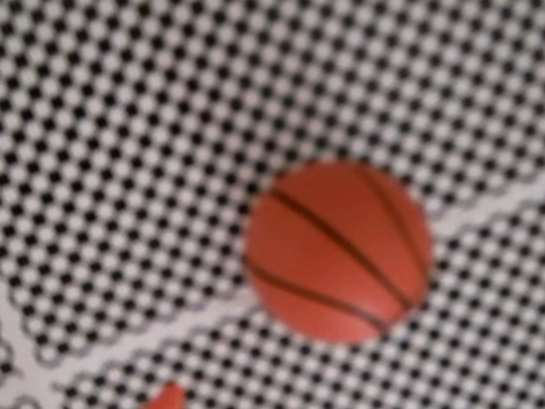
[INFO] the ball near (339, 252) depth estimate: 0.12m
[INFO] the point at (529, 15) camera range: 0.18m
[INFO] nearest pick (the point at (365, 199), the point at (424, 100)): The point at (365, 199)
